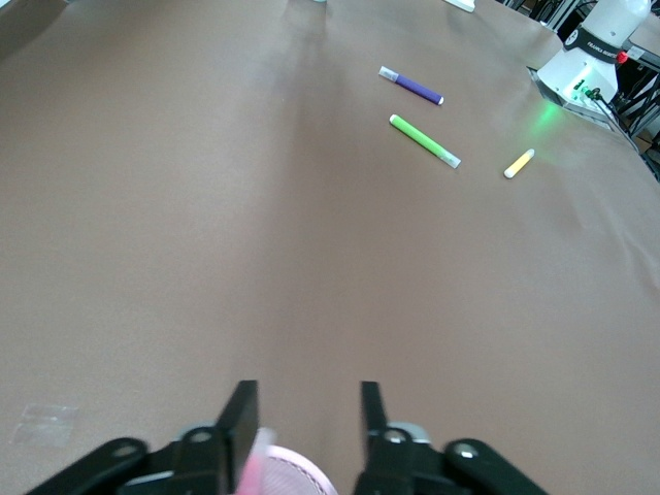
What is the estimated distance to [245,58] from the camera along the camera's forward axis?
57.8 cm

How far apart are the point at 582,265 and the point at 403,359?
0.341 meters

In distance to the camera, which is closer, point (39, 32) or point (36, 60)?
point (36, 60)

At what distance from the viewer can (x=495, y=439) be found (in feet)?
1.122

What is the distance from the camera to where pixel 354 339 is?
1.170ft

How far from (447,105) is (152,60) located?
0.472 metres

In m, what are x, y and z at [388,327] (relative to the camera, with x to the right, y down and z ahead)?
(0.052, 0.071, 0.377)

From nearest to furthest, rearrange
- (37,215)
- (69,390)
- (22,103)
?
(69,390) < (37,215) < (22,103)

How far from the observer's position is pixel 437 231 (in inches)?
19.14

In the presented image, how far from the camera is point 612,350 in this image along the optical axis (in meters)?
0.461

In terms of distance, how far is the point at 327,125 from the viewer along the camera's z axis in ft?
1.784

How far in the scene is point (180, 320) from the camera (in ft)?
1.034

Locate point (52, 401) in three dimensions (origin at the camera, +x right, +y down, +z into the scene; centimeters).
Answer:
(-18.1, 9.6, 25.5)

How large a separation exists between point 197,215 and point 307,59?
38.0 cm

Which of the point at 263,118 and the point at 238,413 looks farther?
the point at 263,118

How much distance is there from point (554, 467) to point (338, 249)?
0.909 ft

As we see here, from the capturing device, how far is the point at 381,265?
1.382 feet
